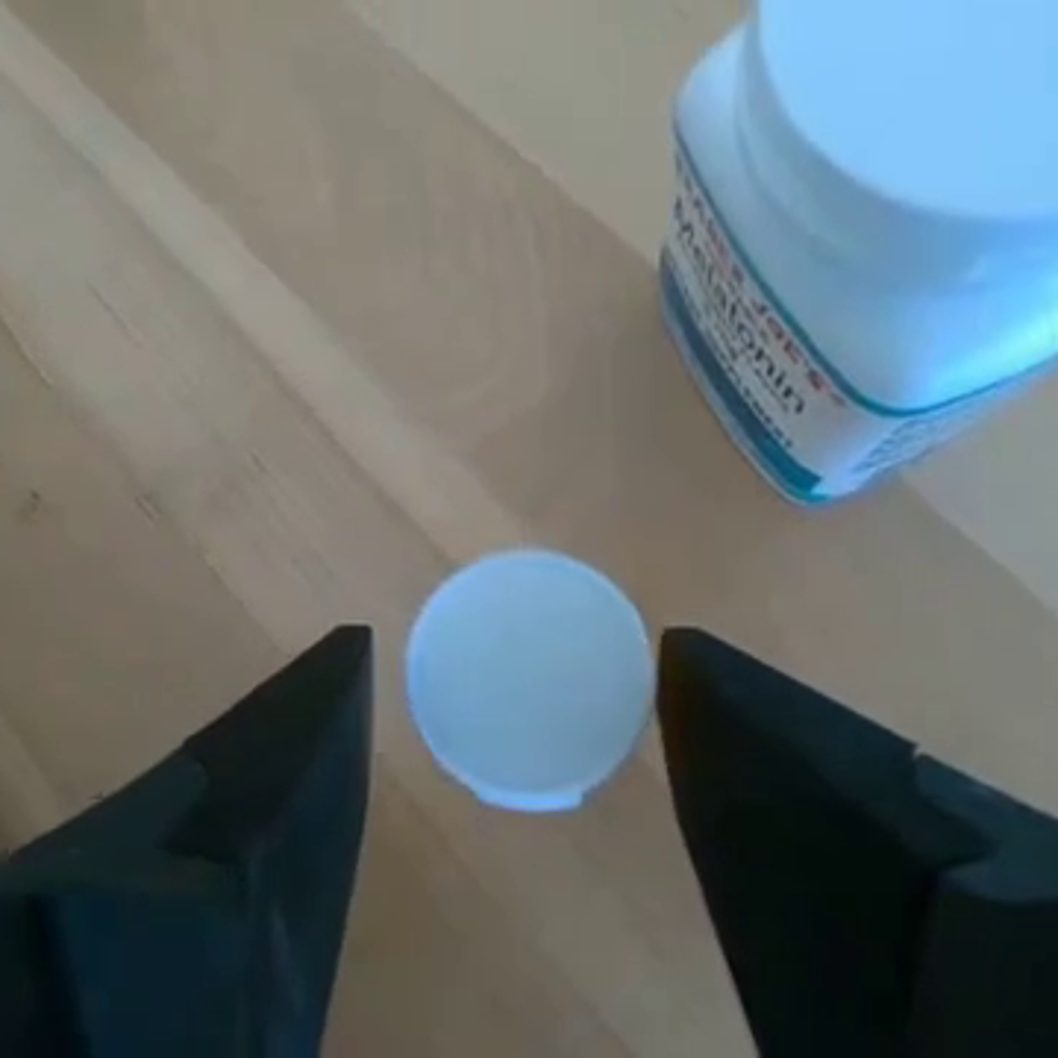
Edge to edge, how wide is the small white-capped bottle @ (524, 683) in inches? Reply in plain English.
Probably around 1.0 in.
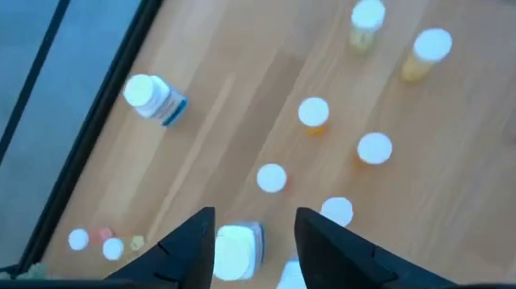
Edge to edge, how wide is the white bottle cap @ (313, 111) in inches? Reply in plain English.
Probably around 1.1 in.
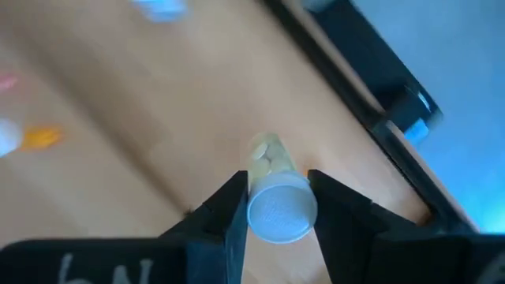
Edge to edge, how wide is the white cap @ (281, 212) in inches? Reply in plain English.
Probably around 1.0 in.
